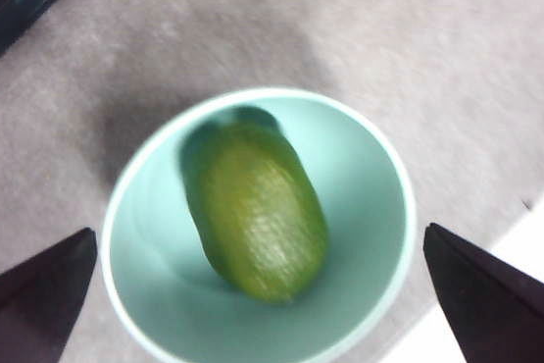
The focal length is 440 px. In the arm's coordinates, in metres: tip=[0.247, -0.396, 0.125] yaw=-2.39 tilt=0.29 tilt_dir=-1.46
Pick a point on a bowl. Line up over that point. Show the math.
Bowl: at (217, 322)
Going straight down, the gripper lands at: (240, 187)
Error right in the image ≈ -0.010 m
Error up in the image ≈ -0.063 m
Image right, in the arm's axes = (cos(yaw), sin(yaw)) = (cos(-2.39), sin(-2.39)) = (-0.731, -0.683)
Image up, in the arm's axes = (-sin(yaw), cos(yaw)) = (0.683, -0.731)
Move = error right × image right + error up × image up = -0.010 × (-0.731, -0.683) + (-0.063) × (0.683, -0.731) = (-0.036, 0.053) m
Target = tip + move = (0.247, -0.396) + (-0.036, 0.053) = (0.211, -0.343) m
Distance to move = √((-0.036)² + 0.053²) = 0.064 m
Lined up already (within 0.02 m)? 0.064 ≥ 0.02, so no
